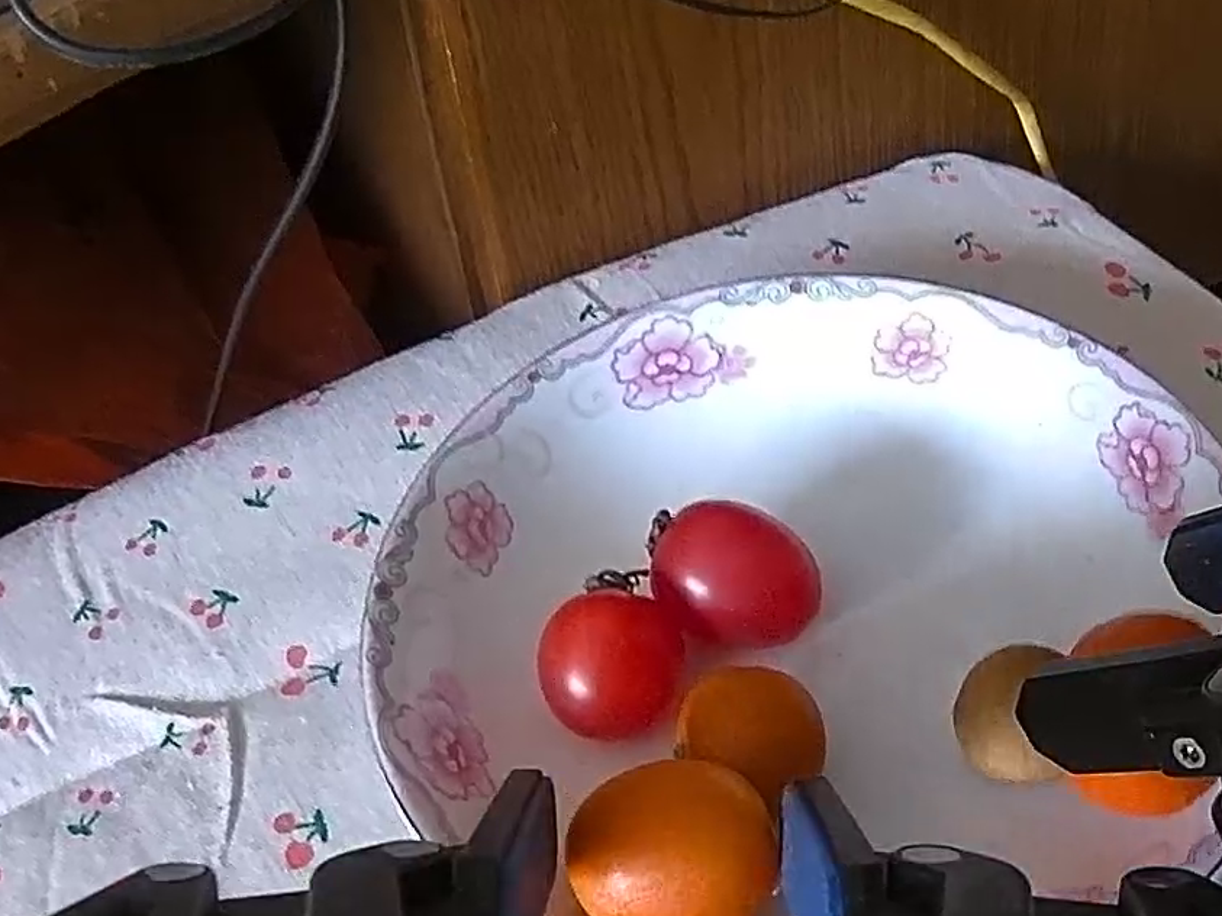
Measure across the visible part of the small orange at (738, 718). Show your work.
Real size ≈ 2.7 cm
Endpoints: (692, 687), (819, 773)
Size in pixels = √((819 − 692)² + (773 − 687)²) = 153 px
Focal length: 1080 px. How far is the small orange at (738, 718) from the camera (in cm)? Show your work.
Distance = focal length × real size / size in pixels = 1080 × 2.7 / 153 = 19.1 cm
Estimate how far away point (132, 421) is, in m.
0.30
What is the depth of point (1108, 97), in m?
0.38
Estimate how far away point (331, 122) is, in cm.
21.0
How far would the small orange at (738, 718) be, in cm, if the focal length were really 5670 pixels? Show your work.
Distance = focal length × real size / size in pixels = 5670 × 2.7 / 153 = 100.1 cm
